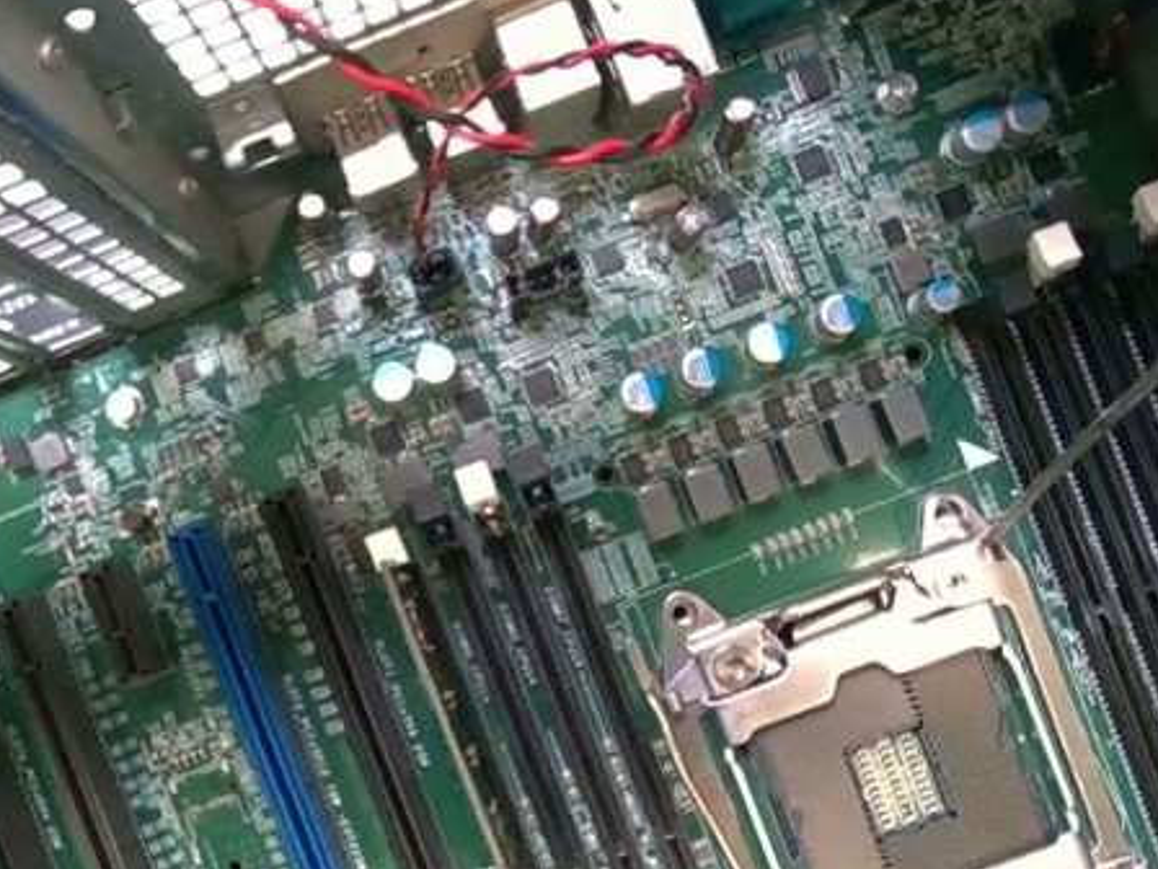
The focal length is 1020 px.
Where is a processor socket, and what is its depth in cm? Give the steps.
Position in the image: (908, 805)
Opposite edges: (722, 853), (1077, 711)
Span in the image = sqrt((1077 - 722)^2 + (853 - 711)^2) = 382 px
Real span ≈ 7.7 cm
Depth = focal length * real span / span in the image = 1020 * 7.7 / 382 = 20.6 cm
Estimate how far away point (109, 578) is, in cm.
20.6
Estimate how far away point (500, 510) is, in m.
0.201
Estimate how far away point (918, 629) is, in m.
0.201
